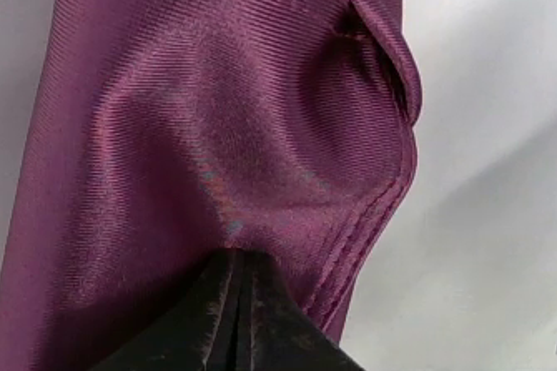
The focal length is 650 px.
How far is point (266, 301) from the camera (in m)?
0.107
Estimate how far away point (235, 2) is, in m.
0.113
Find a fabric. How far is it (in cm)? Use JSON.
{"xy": [230, 90], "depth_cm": 12.0}
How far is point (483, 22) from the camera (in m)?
0.175
